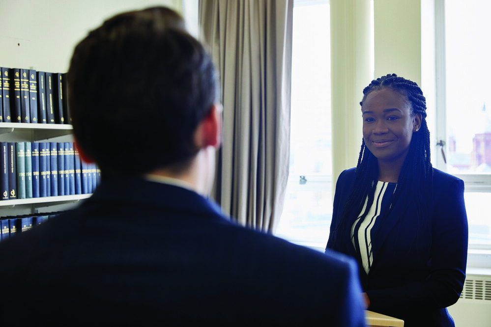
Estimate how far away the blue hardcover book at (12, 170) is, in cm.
213.7
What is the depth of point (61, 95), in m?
2.32
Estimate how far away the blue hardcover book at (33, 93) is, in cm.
221.7
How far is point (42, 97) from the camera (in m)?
2.25
